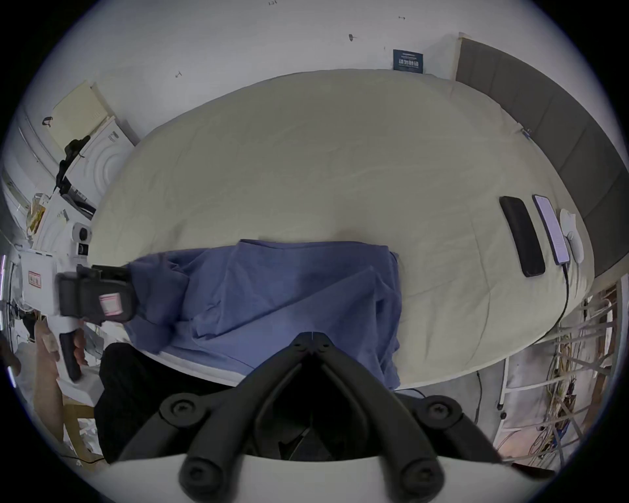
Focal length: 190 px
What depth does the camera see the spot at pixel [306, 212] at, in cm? Approximately 25.6 centimeters.
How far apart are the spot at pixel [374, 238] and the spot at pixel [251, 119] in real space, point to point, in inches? Somewhere around 18.5 inches.
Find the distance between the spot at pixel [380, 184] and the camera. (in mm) 258 millimeters or so.
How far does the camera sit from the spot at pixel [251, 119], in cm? Close to 41.3 centimeters.
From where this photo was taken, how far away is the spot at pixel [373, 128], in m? About 0.317 meters from the camera.
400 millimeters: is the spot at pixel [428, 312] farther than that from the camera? no
